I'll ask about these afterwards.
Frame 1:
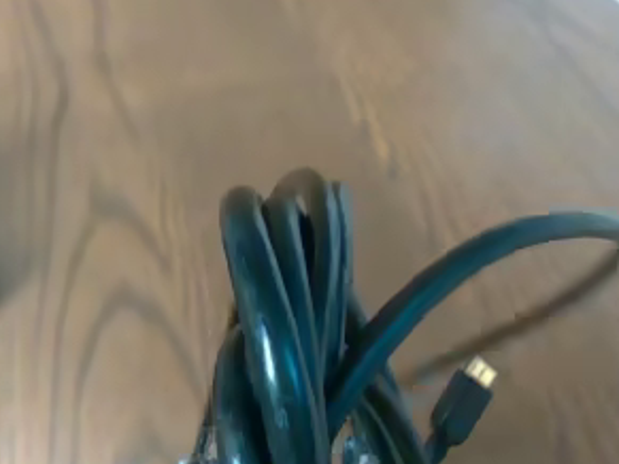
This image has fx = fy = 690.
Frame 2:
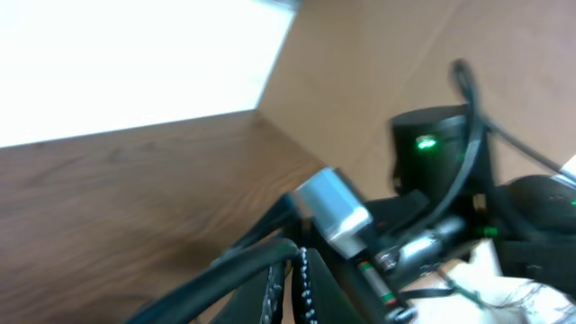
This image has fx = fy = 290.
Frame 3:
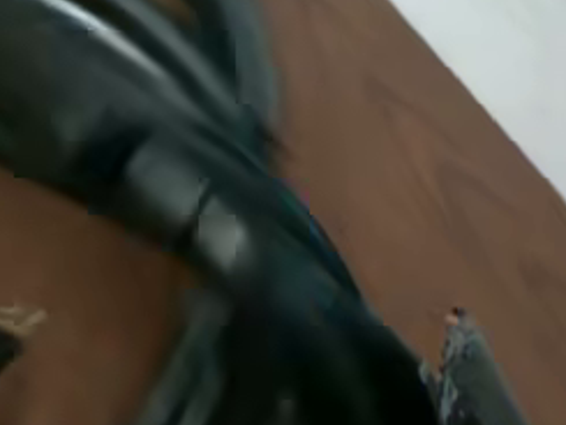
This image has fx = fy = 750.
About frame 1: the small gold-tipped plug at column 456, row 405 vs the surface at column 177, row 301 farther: the surface at column 177, row 301
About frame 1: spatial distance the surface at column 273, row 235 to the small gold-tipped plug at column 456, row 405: 309 mm
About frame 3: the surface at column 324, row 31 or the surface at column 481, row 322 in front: the surface at column 481, row 322
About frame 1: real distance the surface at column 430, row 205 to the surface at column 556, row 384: 166 mm
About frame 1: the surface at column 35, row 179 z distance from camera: 526 mm
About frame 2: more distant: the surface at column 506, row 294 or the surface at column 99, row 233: the surface at column 506, row 294
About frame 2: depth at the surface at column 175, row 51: 675 mm
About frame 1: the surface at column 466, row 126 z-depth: 596 mm
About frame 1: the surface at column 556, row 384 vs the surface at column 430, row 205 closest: the surface at column 556, row 384
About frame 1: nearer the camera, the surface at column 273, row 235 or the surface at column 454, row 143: the surface at column 273, row 235
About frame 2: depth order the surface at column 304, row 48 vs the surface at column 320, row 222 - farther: the surface at column 304, row 48
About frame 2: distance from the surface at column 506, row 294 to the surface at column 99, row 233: 2922 mm
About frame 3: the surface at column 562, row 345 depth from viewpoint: 569 mm
